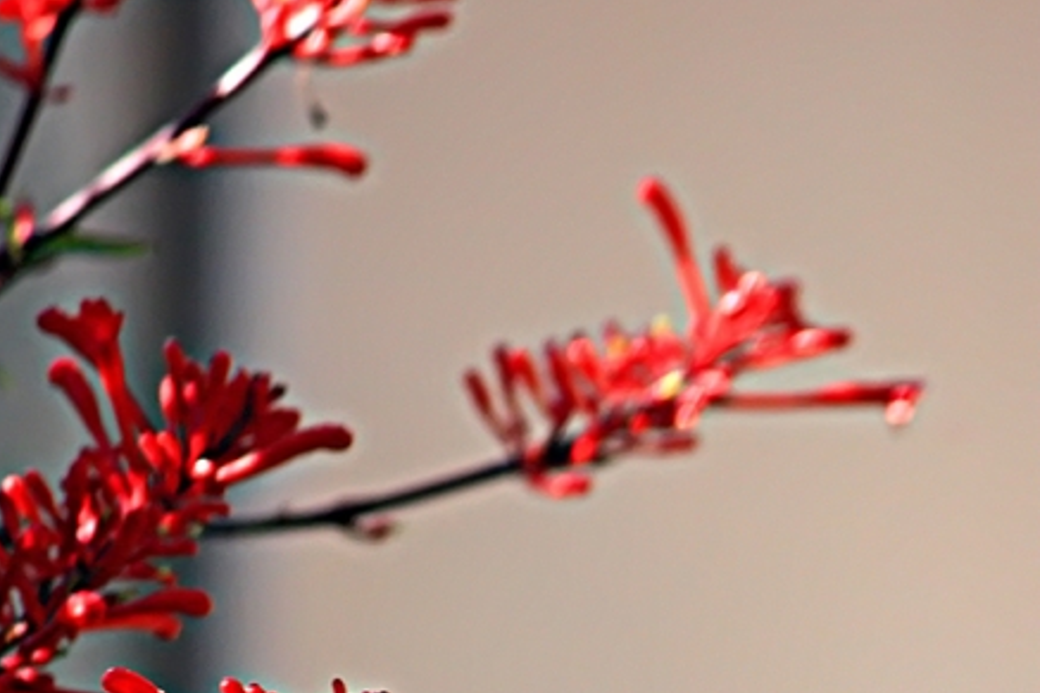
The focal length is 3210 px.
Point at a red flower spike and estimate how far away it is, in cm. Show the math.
Position in the image: (660, 370)
Edges: (484, 417), (846, 332)
Size in pixels = √((846 − 484)² + (417 − 332)²) = 372 px
Real size ≈ 5.2 cm
Depth = focal length × real size / size in pixels = 3210 × 5.2 / 372 = 44.9 cm
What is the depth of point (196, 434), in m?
0.410
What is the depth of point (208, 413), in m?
0.409
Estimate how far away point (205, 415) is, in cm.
41.0
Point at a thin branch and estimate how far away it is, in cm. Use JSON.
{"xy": [293, 522], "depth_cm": 47.8}
